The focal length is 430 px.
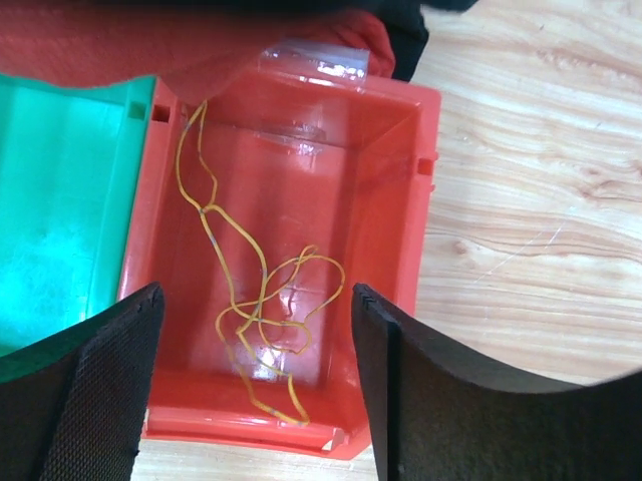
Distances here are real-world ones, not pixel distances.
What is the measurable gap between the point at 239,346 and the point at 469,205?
0.542 ft

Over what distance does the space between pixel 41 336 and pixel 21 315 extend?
16 mm

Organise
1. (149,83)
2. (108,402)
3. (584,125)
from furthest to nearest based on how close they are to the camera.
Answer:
(584,125) → (149,83) → (108,402)

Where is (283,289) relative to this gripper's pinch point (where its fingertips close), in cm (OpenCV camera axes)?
(0.0, 0.9, 10.0)

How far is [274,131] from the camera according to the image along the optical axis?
0.25 m

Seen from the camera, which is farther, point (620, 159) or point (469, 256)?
point (620, 159)

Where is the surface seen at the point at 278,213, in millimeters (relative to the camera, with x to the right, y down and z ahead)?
(-25, -15, 249)

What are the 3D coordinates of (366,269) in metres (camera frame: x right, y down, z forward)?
(0.022, 0.014, 0.220)

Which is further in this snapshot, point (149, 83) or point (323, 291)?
point (323, 291)

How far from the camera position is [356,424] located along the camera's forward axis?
0.20 meters

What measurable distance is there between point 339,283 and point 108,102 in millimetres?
167

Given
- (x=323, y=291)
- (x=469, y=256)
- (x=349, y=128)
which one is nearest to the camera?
(x=349, y=128)

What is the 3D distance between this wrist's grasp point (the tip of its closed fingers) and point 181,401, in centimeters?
8.9

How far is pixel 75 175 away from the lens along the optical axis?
226 millimetres

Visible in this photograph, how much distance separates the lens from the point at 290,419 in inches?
8.14

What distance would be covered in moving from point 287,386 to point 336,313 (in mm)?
50

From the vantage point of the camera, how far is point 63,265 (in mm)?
223

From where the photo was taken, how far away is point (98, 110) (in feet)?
0.75

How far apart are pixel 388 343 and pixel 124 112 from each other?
198 millimetres

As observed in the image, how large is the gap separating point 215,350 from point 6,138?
164 mm

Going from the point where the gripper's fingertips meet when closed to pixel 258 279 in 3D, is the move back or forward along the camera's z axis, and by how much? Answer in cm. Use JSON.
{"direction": "forward", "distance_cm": 9.7}

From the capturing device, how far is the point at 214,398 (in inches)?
8.23

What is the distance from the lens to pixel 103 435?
3.56 inches

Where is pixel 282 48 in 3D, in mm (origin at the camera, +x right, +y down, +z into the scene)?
(-16, -79, 176)

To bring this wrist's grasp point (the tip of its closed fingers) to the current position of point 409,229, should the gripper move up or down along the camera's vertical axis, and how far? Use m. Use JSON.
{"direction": "up", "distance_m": 0.023}

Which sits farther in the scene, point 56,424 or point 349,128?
point 349,128

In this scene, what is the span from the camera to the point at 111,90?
0.725 ft
